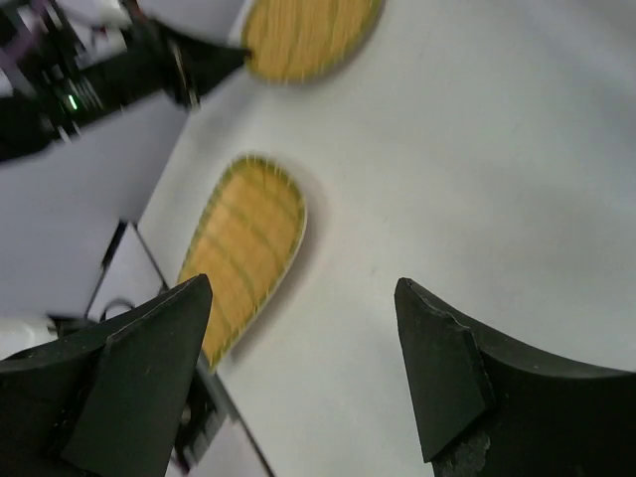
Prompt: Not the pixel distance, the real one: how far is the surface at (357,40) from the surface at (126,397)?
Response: About 408 mm.

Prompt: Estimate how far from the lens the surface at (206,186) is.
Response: About 556 mm.

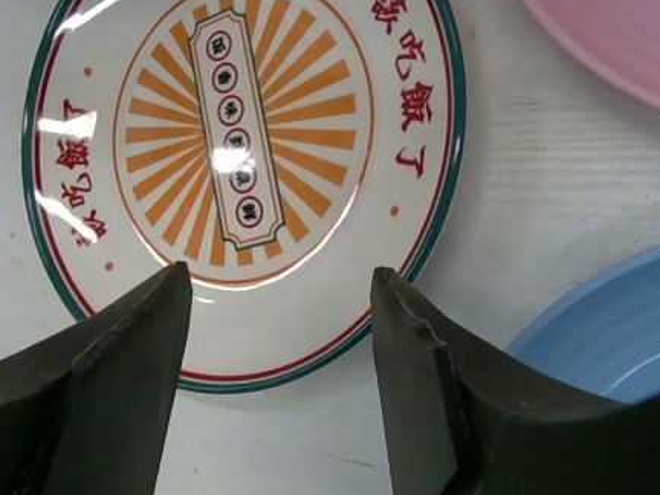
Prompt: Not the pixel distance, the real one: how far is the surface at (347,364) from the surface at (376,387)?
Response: About 14 mm.

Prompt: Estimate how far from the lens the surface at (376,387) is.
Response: About 220 mm.

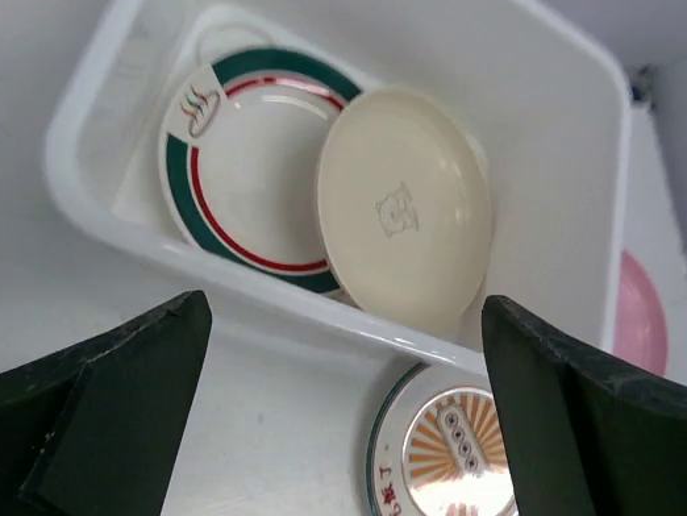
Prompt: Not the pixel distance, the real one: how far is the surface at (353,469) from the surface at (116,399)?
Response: About 359 mm.

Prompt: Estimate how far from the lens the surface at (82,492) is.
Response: About 88 mm.

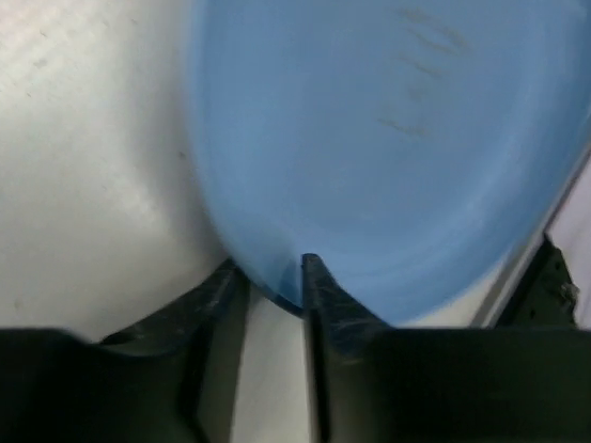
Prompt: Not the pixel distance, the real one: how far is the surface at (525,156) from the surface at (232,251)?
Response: About 165 mm.

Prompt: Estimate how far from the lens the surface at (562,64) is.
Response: About 220 mm.

